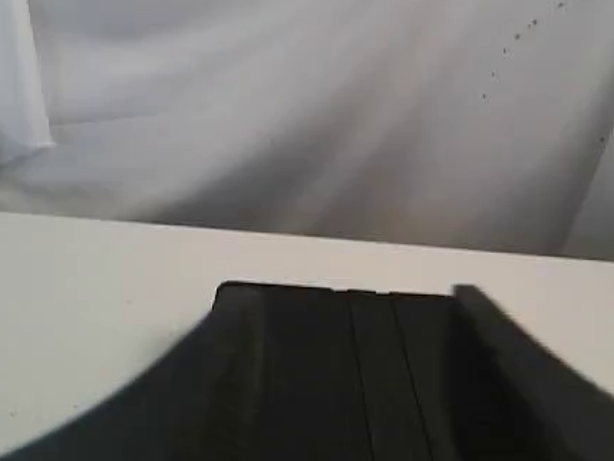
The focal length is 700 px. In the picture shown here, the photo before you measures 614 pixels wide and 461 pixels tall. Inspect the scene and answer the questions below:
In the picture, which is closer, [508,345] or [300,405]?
[508,345]

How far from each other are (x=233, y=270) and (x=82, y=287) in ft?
0.474

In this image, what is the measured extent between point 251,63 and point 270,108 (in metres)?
0.063

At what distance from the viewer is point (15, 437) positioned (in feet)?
1.726

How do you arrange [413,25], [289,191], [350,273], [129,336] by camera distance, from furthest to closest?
[289,191] > [413,25] > [350,273] > [129,336]

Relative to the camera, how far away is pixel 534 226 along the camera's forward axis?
1.042 metres

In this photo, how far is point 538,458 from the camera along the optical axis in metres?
0.074

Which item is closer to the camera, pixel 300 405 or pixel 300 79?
pixel 300 405

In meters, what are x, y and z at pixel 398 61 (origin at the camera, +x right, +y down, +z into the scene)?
(0.122, -0.227, 0.926)

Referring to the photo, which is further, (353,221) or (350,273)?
(353,221)

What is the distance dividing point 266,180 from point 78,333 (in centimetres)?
40.8

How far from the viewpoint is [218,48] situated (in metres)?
0.914

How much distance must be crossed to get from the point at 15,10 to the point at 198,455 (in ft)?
2.916

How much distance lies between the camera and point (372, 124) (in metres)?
0.963

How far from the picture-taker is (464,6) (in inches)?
35.30

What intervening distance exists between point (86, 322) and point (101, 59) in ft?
1.356

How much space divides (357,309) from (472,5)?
49.8cm

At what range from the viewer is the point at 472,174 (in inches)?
39.70

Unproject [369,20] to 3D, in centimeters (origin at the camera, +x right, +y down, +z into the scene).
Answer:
(8.0, -27.1, 89.5)

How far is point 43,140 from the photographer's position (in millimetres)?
934

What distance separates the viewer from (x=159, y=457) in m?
0.068

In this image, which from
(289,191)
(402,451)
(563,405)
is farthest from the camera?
(289,191)

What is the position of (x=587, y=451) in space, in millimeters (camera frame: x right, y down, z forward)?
(27, 21, 68)
